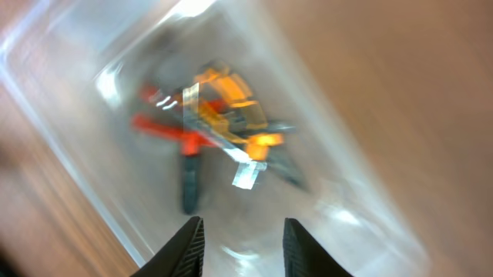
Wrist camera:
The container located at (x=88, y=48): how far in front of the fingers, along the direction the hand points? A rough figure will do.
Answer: about 23 cm
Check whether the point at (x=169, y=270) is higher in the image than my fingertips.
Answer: no
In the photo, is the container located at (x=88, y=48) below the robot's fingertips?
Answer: no
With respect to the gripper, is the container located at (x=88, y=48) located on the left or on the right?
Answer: left
